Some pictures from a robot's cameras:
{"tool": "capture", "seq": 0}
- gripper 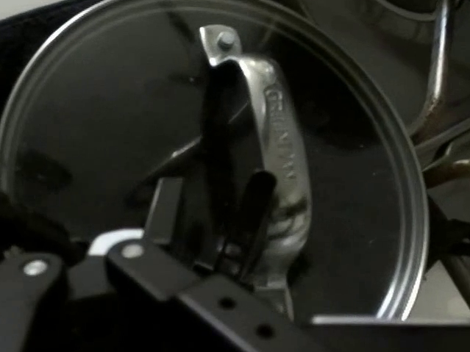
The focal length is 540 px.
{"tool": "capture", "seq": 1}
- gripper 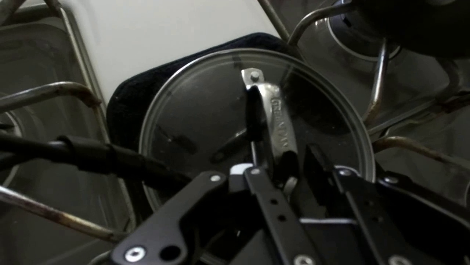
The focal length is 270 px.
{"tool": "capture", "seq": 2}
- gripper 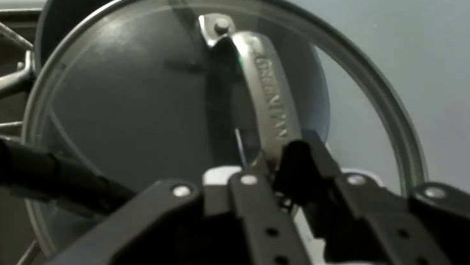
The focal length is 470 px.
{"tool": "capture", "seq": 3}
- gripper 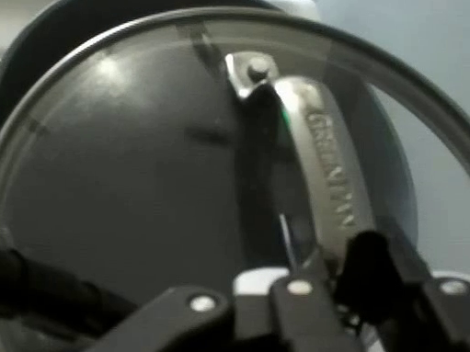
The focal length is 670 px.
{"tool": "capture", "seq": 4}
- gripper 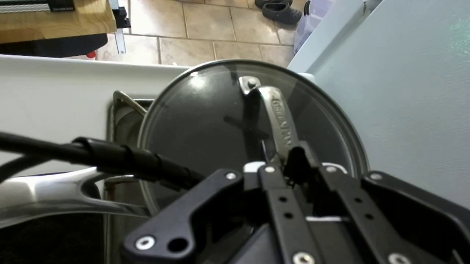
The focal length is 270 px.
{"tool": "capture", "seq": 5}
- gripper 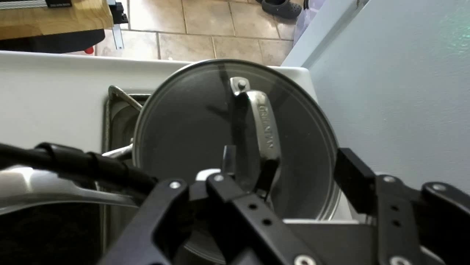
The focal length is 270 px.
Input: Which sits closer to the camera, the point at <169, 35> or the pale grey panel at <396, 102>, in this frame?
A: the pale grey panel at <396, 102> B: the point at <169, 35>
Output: A: the pale grey panel at <396, 102>
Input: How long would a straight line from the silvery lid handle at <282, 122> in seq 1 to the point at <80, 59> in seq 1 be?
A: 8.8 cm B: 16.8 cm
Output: B: 16.8 cm
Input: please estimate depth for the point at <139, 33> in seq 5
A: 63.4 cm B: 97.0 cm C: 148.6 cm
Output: C: 148.6 cm
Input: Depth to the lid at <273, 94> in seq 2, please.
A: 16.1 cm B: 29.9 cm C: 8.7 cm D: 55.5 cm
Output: A: 16.1 cm
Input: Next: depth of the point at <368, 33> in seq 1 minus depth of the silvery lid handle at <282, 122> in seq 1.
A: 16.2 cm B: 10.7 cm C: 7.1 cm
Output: B: 10.7 cm
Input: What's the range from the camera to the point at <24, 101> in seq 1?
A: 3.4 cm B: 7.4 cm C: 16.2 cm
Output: C: 16.2 cm
